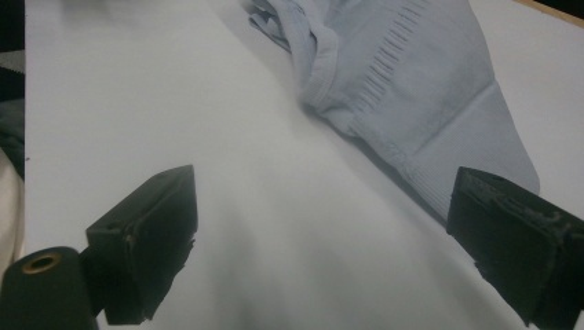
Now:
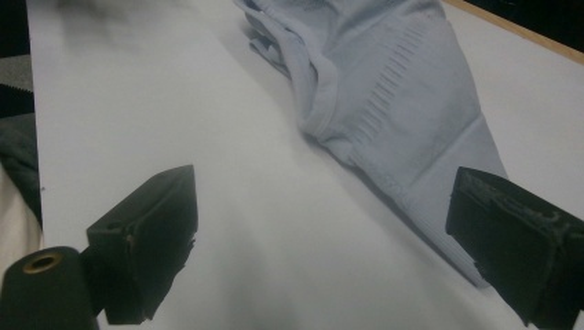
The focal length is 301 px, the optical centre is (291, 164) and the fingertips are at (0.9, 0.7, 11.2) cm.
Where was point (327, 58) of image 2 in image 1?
[328, 28]
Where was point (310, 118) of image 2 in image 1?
[308, 86]
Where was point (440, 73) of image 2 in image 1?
[449, 35]
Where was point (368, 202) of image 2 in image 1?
[369, 174]
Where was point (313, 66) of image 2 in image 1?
[313, 35]
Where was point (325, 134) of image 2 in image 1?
[324, 103]
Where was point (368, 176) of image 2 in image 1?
[369, 146]
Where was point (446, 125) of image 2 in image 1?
[456, 90]
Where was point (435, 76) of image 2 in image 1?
[444, 38]
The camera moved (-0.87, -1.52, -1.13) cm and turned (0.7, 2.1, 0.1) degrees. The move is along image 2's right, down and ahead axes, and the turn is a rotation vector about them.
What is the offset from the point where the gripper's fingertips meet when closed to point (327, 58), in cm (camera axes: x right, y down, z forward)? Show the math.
In image 1: (328, 28)
Lens distortion: small
With the camera's turn undone = (328, 28) rotated by (-0.7, -2.1, -0.1) degrees = (316, 33)
Parallax in y = 33 - 58 = -25 px
Pixels from centre = 33 - 164 = -131 px
Depth = (focal length * move down - pixels from centre * move ahead) / parallax = (301 * (-1.52) - (-131) * (-1.13)) / (-25) = (-457.52 - 148.03) / (-25) = -605.55 / (-25) = 24.2 cm
Right of the camera = (x - centre x) * depth / focal length = (327 - 291) * 24.2 / 301 = 2.9 cm
Down from the camera = (y - centre y) * depth / focal length = (58 - 164) * 24.2 / 301 = -8.5 cm
From the fingertips = (right, down, depth) - fingertips = (2.9, -8.5, 24.2) - (0.9, 0.7, 11.2) = (2.0, -9.2, 13.0) cm
If I closed now, would that point be between the fingertips? no
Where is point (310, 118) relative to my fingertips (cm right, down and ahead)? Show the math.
In image 1: (308, 86)
Lens distortion: small
With the camera's turn undone = (308, 86) rotated by (-0.7, -2.1, -0.1) degrees = (297, 90)
Parallax in y = 90 - 118 = -28 px
Pixels from centre = 90 - 164 = -74 px
Depth = (focal length * move down - pixels from centre * move ahead) / parallax = (301 * (-1.52) - (-74) * (-1.13)) / (-28) = (-457.52 - 83.62) / (-28) = -541.14 / (-28) = 19.3 cm
Right of the camera = (x - centre x) * depth / focal length = (310 - 291) * 19.3 / 301 = 1.2 cm
Down from the camera = (y - centre y) * depth / focal length = (118 - 164) * 19.3 / 301 = -2.9 cm
From the fingertips = (right, down, depth) - fingertips = (1.2, -2.9, 19.3) - (0.9, 0.7, 11.2) = (0.3, -3.6, 8.1) cm
If I closed now, would that point be between the fingertips? no
